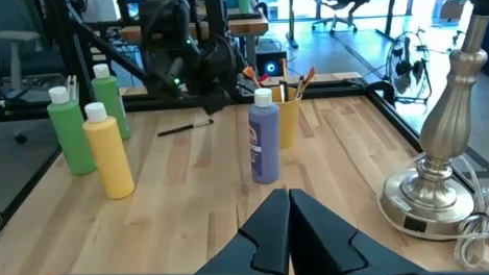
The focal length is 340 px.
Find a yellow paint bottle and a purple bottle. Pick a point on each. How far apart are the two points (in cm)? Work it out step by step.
Yellow paint bottle: at (100, 126), depth: about 50.2 cm
Purple bottle: at (265, 113), depth: about 52.5 cm
Gap in the image plane: about 24.5 cm
Depth gap = 52.5 - 50.2 = 2.3 cm
Total distance = sqrt(gap in the image plane^2 + depth gap^2) = sqrt(24.5^2 + 2.3^2) = 24.6 cm
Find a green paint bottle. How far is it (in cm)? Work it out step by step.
Position in the image: (66, 115)
Edge pixels: (56, 88), (86, 173)
Size in pixels = sqrt((86 - 56)^2 + (173 - 88)^2) = 90 px
True size: about 16.4 cm
Depth = focal length * true size / size in pixels = 340 * 16.4 / 90 = 62.0 cm
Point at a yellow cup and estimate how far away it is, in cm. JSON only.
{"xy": [290, 107], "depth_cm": 64.1}
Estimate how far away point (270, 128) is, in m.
0.542
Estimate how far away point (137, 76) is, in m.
0.824
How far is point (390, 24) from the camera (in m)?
4.274
